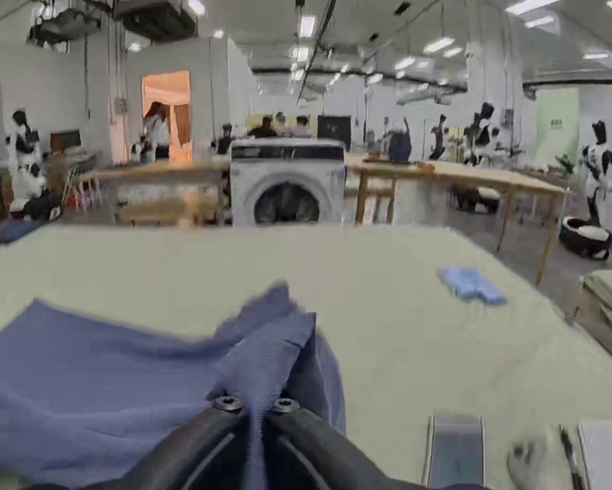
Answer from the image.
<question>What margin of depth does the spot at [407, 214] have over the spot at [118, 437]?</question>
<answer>about 3.598 m</answer>
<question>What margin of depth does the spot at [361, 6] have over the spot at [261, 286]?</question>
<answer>about 6.214 m</answer>
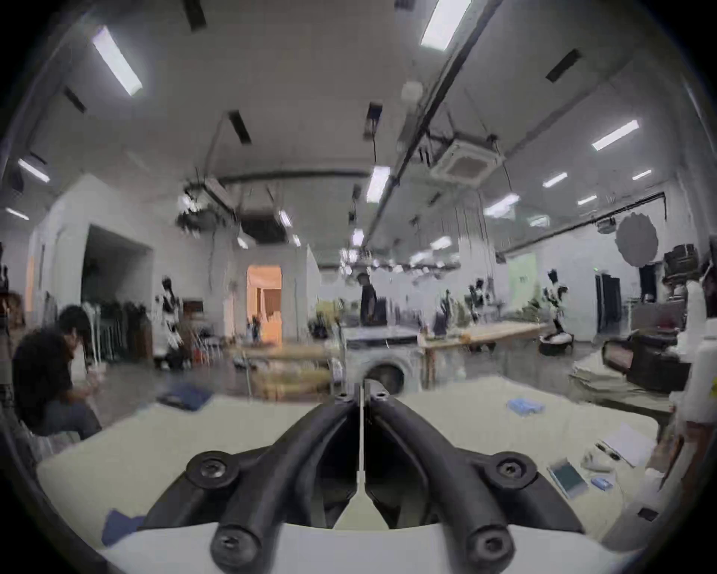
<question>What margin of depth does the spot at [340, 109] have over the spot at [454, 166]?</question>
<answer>about 0.712 m</answer>
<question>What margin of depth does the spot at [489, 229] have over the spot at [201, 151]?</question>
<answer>about 2.469 m</answer>
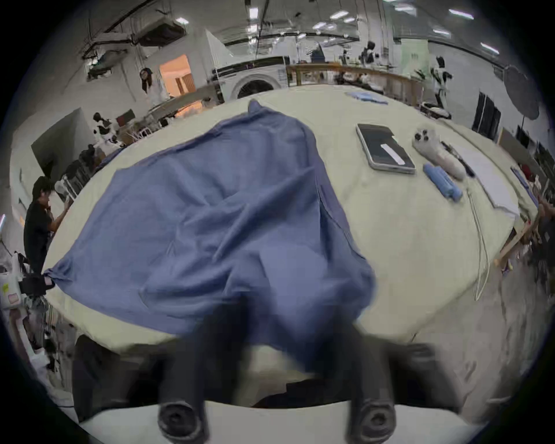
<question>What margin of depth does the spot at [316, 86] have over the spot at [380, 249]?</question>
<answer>about 0.642 m</answer>
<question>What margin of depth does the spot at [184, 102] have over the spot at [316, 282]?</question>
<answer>about 1.055 m</answer>
